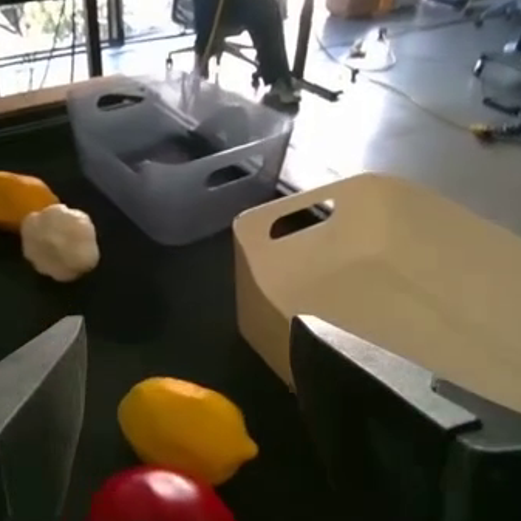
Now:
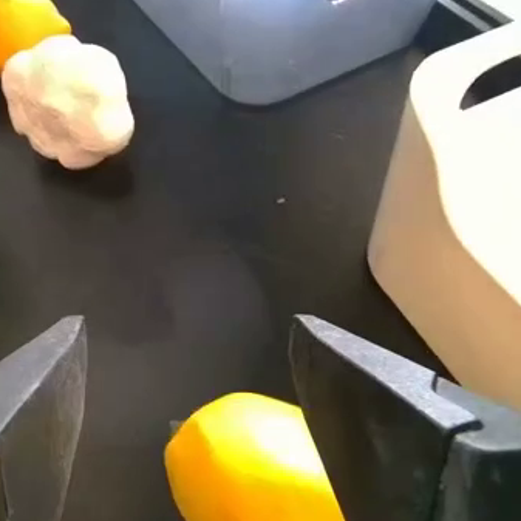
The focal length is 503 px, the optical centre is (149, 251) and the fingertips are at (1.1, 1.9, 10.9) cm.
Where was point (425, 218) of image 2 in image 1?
[256, 299]
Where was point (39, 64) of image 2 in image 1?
[43, 218]
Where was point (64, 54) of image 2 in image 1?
[58, 213]
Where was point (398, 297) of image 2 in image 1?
[257, 348]
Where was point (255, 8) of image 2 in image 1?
[167, 192]
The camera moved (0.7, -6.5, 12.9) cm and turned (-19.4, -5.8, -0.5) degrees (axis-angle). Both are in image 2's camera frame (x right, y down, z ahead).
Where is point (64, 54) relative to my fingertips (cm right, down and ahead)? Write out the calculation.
Match in image 1: (58, 213)
Lens distortion: small
Corrected for the turn = (58, 213) rotated by (19.4, 5.8, 0.5) degrees = (106, 31)
Shift in x = 106 - 64 = 42 px
Pixels from centre = 106 - 149 = -43 px
Depth = (focal length * move right - pixels from centre * move ahead) / shift = (503 * 0.7 - (-43) * 12.9) / 42 = (352.1 - (-554.7)) / 42 = 906.8 / 42 = 21.6 cm
Right of the camera = (x - centre x) * depth / focal length = (64 - 149) * 21.6 / 503 = -3.7 cm
Down from the camera = (y - centre y) * depth / focal length = (54 - 251) * 21.6 / 503 = -8.5 cm
Offset = (right, down, depth) - fingertips = (-3.7, -8.5, 21.6) - (1.1, 1.9, 10.9) = (-4.8, -10.4, 10.7) cm
If I closed now, would that point be between the fingertips? no
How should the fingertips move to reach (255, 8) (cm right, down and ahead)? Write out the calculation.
Match in image 1: (167, 192)
Lens distortion: small
Corrected for the turn = (167, 192) rotated by (19.4, 5.8, 0.5) degrees = (225, 3)
Shift in x = 225 - 255 = -30 px
Pixels from centre = 225 - 149 = 76 px
Depth = (focal length * move right - pixels from centre * move ahead) / shift = (503 * 0.7 - 76 * 12.9) / (-30) = (352.1 - 980.4) / (-30) = -628.3 / (-30) = 20.9 cm
Right of the camera = (x - centre x) * depth / focal length = (255 - 149) * 20.9 / 503 = 4.4 cm
Down from the camera = (y - centre y) * depth / focal length = (8 - 251) * 20.9 / 503 = -10.1 cm
Offset = (right, down, depth) - fingertips = (4.4, -10.1, 20.9) - (1.1, 1.9, 10.9) = (3.3, -12.0, 10.0) cm
If I closed now, would that point be between the fingertips? no
